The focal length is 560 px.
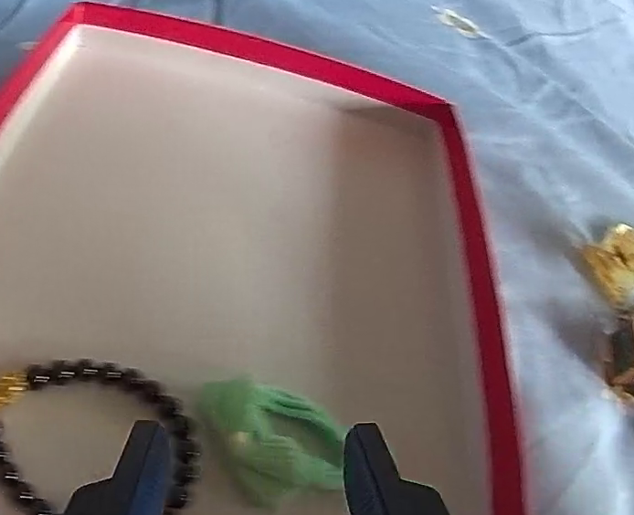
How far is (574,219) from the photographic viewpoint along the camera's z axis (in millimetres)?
322

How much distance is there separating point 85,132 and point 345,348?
5.88 inches

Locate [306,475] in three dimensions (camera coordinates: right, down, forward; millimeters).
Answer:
(-2, 67, 164)

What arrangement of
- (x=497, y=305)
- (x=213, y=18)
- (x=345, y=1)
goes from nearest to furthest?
(x=497, y=305) → (x=213, y=18) → (x=345, y=1)

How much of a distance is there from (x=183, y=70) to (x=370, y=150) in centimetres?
10.8

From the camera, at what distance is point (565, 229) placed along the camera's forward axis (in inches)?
12.32

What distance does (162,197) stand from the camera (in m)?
0.228

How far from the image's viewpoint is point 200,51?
0.930 ft

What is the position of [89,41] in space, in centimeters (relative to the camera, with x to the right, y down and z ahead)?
(-11.8, -11.8, 26.9)

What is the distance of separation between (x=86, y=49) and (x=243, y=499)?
23.8cm

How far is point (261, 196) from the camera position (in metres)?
0.248

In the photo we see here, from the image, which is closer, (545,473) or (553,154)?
(545,473)

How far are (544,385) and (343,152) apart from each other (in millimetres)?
150

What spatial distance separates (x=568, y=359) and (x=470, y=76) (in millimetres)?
217

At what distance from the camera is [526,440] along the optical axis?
0.207 meters

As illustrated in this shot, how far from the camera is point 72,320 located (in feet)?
0.590

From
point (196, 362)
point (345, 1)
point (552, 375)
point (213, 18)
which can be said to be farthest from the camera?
point (345, 1)

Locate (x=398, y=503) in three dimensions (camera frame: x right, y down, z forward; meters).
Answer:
(0.014, 0.040, 0.087)

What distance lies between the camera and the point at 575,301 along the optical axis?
0.912 ft

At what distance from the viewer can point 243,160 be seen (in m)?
0.259

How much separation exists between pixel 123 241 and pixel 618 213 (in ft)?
1.002

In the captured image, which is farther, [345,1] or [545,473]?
[345,1]

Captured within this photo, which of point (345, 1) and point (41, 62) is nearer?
point (41, 62)
